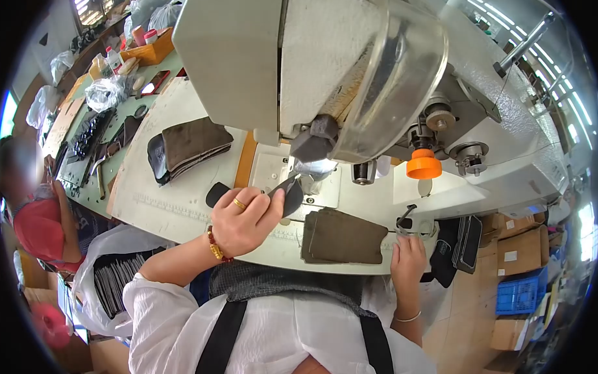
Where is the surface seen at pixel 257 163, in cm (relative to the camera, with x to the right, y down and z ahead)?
(-9.8, -5.6, 46.3)

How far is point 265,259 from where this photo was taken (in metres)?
0.41

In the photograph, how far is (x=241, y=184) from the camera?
1.472 ft

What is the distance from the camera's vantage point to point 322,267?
41.1 cm

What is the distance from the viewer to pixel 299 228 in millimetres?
441

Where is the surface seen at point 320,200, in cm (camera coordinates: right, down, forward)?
(4.8, 3.1, 45.1)

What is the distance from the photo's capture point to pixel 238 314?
22.9 centimetres

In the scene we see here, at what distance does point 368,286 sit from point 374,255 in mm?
663

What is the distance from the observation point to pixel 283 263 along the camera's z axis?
16.08 inches

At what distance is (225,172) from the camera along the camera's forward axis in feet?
1.50

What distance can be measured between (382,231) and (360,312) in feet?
0.75

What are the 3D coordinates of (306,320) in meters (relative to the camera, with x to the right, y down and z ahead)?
(0.010, 0.195, 0.242)

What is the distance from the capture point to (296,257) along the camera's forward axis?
0.41 meters

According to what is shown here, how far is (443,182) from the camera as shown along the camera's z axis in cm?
29.1

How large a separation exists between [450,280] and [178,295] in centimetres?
68.1

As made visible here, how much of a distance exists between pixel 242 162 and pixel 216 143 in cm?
7.9
